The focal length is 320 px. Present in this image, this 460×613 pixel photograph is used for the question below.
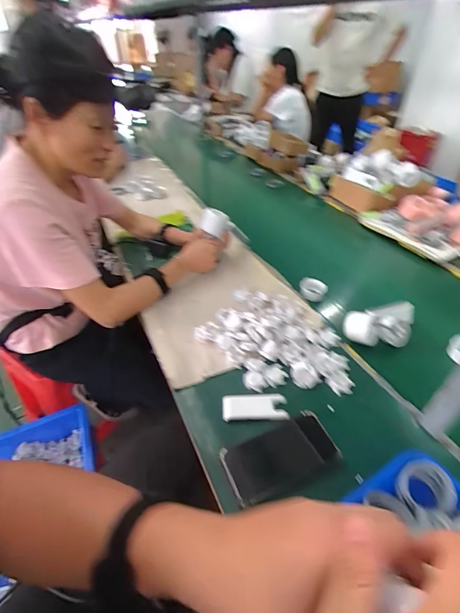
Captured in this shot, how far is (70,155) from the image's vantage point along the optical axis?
0.669m

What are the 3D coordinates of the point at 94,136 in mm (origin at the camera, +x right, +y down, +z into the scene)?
(-276, -347, 647)

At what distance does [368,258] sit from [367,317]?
38.60 inches

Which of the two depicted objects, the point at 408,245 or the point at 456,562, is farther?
the point at 408,245

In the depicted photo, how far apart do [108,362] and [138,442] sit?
1.126ft

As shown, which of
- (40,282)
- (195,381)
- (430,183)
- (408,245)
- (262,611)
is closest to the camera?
(262,611)

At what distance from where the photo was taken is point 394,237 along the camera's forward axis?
0.978 m

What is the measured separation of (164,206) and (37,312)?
0.674 meters

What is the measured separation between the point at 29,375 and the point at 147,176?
0.964m

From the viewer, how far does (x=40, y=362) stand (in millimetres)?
907

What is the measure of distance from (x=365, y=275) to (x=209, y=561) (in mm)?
1576

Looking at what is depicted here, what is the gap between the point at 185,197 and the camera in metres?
1.277

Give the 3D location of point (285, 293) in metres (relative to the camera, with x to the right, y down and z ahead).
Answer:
(0.130, -0.031, 0.743)

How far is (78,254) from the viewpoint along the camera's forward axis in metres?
0.668

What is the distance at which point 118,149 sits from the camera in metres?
1.789

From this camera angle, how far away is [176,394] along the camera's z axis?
1.868ft

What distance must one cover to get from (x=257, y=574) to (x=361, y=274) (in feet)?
5.175

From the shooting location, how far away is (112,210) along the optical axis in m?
0.969

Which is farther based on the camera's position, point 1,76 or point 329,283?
point 329,283

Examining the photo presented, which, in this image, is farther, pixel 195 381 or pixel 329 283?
pixel 329 283

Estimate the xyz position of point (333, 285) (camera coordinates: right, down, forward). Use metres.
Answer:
(0.556, -0.114, 1.703)

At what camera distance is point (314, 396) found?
55.5cm

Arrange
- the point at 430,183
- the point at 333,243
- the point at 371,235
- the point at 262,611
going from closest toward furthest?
the point at 262,611 → the point at 430,183 → the point at 371,235 → the point at 333,243
